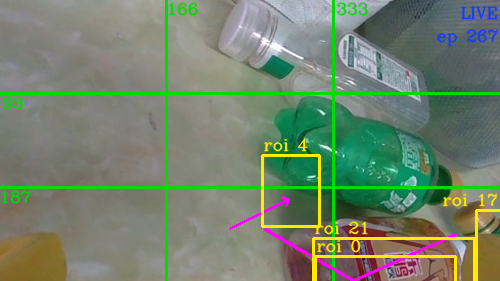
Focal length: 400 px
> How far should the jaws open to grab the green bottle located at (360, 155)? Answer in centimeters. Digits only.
5.5
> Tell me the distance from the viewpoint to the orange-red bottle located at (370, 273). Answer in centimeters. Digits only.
20.5
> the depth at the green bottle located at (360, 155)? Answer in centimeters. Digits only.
24.4
